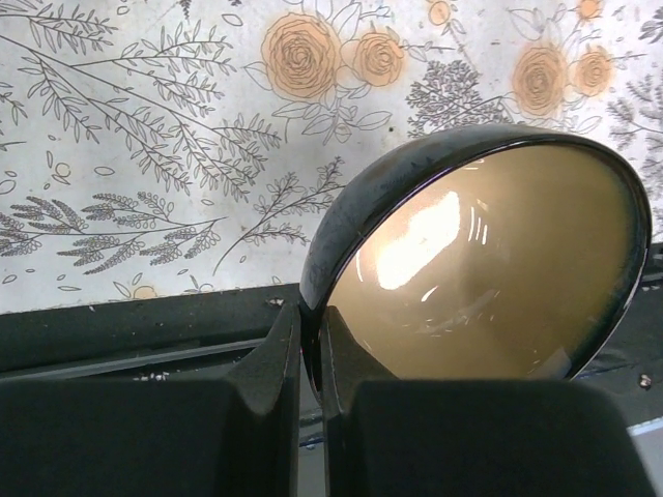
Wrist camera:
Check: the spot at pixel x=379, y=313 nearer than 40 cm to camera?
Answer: Yes
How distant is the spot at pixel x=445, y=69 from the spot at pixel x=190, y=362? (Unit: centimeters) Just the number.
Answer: 20.7
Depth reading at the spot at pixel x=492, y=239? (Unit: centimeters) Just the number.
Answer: 18.9
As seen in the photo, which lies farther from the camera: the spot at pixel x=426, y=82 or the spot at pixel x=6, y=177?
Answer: spot at pixel x=426, y=82
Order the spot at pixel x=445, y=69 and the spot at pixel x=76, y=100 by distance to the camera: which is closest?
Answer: spot at pixel x=76, y=100
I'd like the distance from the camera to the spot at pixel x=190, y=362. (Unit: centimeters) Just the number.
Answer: 22.8
